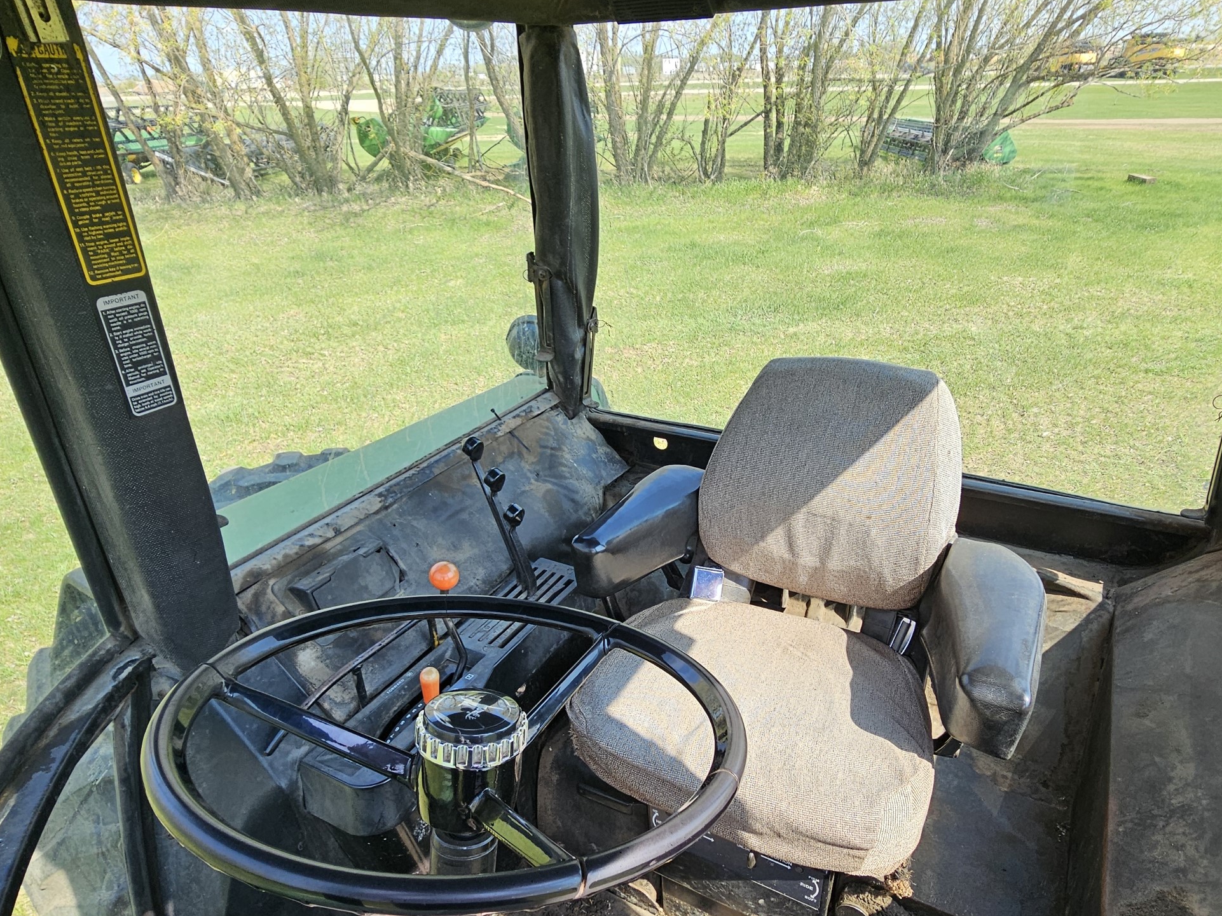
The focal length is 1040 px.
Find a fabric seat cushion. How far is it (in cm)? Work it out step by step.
Location: (792, 735)
Edges: (590, 676), (931, 782)
Apparent size = sqrt((931 - 590)^2 + (782 - 676)^2) = 357 px
Real size ≈ 42.0 cm
Distance from the camera = focal length * real size / apparent size = 1040 * 42.0 / 357 = 122.4 cm
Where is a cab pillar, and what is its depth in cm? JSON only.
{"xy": [72, 303], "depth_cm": 103.9}
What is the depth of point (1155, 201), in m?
1.63
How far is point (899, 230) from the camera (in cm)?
177.2
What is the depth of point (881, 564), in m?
1.37
